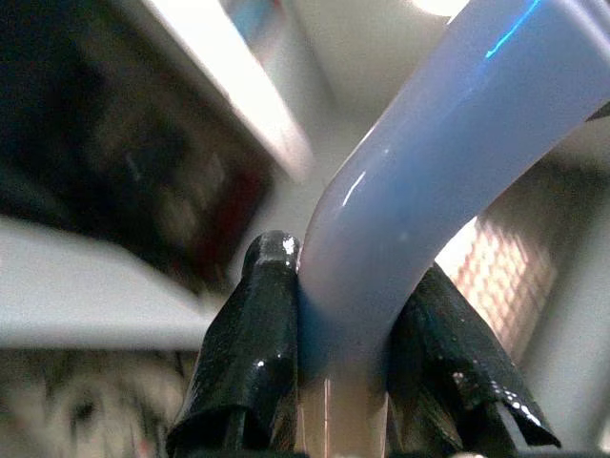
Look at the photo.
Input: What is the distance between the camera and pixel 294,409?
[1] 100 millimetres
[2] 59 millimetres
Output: 2
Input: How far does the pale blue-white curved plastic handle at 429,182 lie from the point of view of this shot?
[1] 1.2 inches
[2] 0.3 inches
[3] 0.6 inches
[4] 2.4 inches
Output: 4
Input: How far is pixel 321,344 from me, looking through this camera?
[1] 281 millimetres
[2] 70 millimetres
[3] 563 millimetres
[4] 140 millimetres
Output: 2
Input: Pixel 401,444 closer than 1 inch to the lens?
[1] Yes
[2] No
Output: 2
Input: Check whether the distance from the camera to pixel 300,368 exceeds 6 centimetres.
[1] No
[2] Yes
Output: 2
